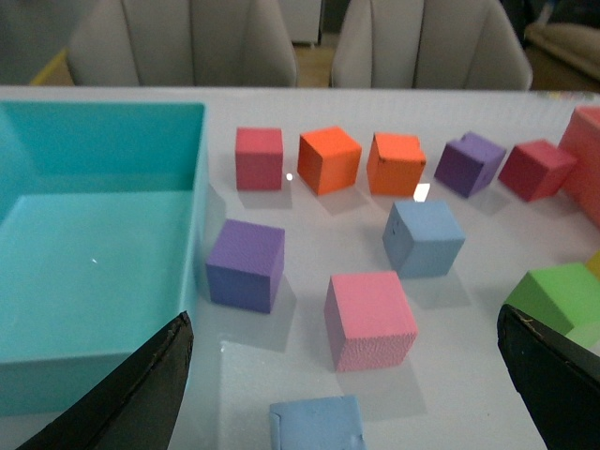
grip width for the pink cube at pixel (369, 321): 8 cm
